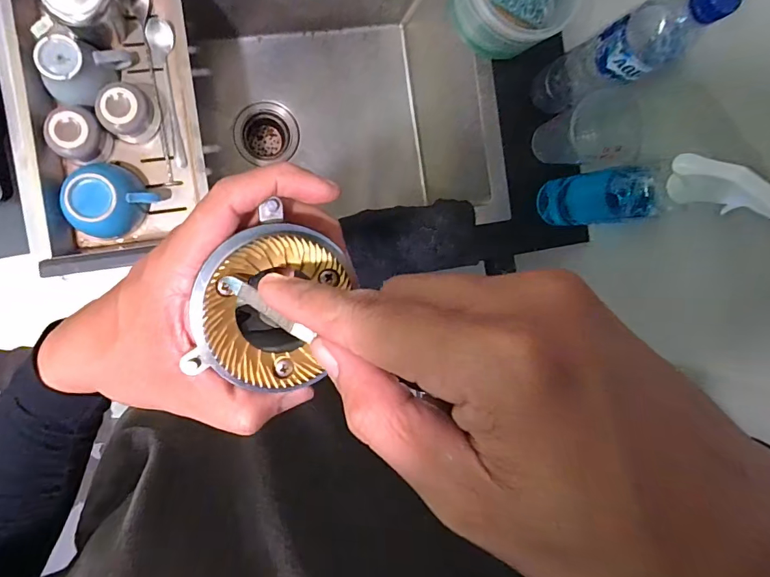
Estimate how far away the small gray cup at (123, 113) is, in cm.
51.4
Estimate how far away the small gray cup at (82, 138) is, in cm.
50.4
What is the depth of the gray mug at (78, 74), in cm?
49.9
